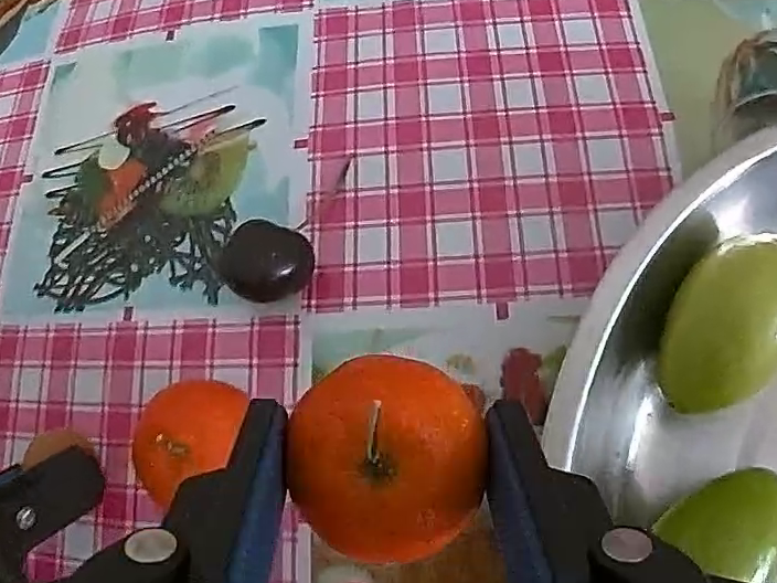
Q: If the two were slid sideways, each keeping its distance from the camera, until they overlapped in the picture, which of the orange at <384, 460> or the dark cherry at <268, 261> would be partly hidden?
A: The dark cherry
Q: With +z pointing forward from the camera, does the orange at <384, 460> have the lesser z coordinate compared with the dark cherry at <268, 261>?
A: Yes
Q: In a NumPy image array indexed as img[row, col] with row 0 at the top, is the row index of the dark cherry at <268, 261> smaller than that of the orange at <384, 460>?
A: Yes
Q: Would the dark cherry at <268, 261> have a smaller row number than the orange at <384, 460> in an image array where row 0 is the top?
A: Yes
